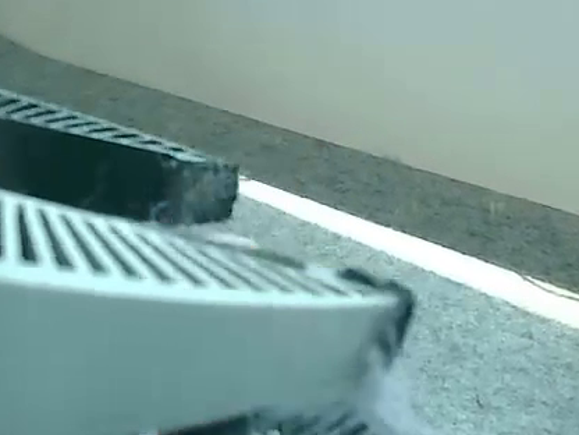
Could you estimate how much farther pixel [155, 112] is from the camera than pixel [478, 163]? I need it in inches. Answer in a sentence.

The gap is 3.0 inches.

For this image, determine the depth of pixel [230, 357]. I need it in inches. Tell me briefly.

Around 2.7 inches.

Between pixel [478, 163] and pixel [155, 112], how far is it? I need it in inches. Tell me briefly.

Looks like 10.9 inches.

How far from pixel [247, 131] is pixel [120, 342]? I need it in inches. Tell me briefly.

Close to 19.0 inches.

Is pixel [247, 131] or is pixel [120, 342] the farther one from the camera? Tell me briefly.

Pixel [247, 131], I'd say.

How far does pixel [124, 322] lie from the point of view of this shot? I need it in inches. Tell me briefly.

2.4 inches from the camera.

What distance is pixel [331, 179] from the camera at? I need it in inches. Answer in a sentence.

Pixel [331, 179] sits about 18.6 inches away.

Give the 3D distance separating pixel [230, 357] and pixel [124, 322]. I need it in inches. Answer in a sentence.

It's about 0.5 inches.

